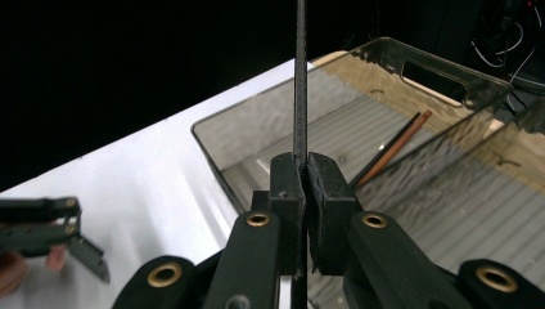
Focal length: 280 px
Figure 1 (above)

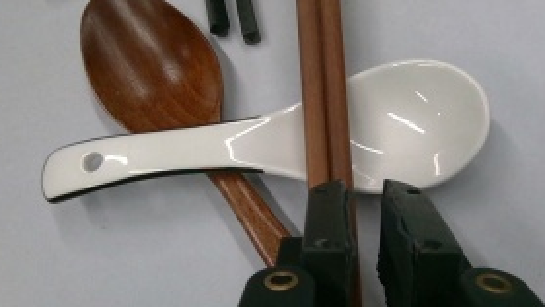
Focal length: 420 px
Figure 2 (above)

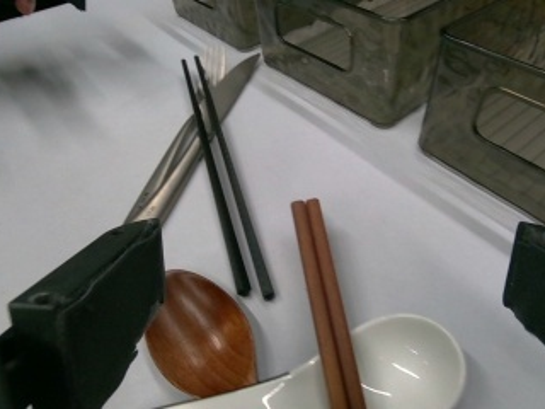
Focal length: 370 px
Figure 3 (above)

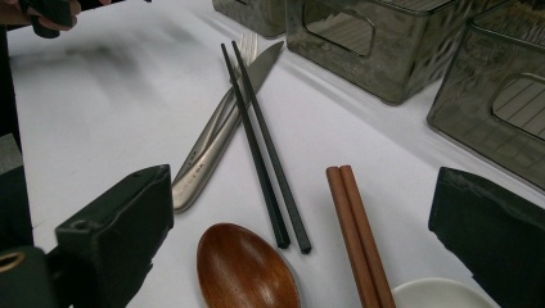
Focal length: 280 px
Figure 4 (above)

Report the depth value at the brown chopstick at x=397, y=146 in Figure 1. 31.1cm.
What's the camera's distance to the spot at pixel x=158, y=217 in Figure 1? 29.9cm.
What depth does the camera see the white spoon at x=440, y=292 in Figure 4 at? 12.4cm.
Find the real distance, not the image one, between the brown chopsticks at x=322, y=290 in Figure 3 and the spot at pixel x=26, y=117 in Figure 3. 31.5cm.
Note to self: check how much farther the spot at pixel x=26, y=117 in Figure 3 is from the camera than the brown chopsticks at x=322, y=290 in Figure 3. 17.4cm.
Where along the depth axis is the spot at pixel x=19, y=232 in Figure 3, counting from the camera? 24.1cm.
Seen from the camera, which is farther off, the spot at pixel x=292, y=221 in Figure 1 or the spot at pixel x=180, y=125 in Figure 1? The spot at pixel x=180, y=125 in Figure 1.
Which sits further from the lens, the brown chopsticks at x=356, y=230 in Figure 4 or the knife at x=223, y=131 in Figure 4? The knife.
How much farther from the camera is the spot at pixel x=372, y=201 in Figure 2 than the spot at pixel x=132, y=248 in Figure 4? 6.5cm.
